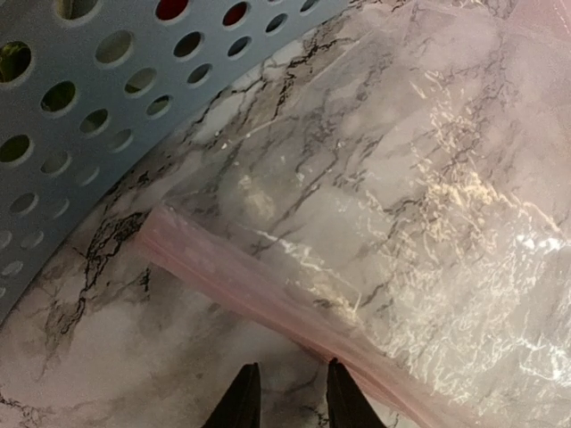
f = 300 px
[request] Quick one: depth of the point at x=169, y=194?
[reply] It's roughly 0.099 m from the lens.
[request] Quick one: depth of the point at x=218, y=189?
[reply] It's roughly 0.100 m from the lens.
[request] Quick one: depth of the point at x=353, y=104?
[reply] It's roughly 0.105 m from the lens.
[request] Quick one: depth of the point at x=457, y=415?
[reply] It's roughly 0.098 m from the lens.
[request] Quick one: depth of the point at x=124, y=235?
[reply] It's roughly 0.097 m from the lens.
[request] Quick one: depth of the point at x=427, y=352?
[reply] It's roughly 0.100 m from the lens.
